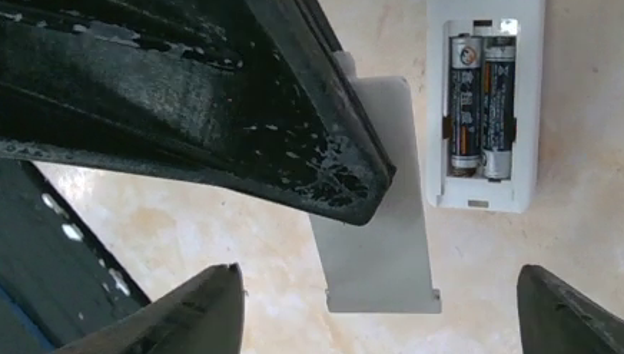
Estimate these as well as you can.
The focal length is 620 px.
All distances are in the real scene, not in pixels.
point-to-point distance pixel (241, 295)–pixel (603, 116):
13.1 centimeters
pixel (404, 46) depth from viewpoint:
21.8 centimeters
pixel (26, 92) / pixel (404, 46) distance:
14.3 centimeters
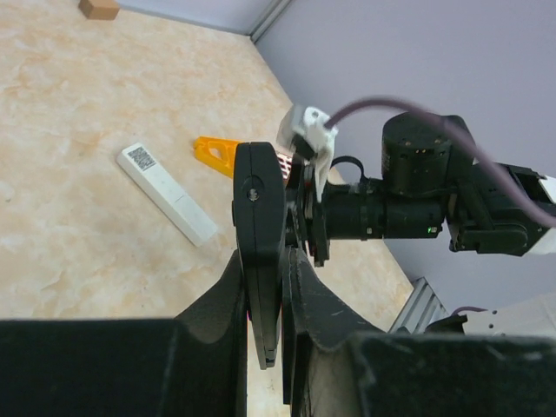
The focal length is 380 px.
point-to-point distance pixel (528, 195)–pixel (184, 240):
37.1 centimeters
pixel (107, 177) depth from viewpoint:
43.7 centimeters
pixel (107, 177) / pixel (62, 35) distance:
22.7 centimeters
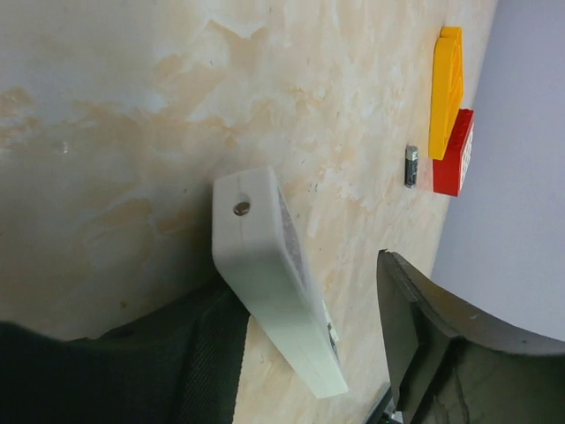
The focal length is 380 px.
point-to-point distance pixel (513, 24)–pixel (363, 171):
66.3 centimeters
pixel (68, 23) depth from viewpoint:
8.0 centimeters
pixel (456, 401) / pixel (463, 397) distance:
0.4 centimeters
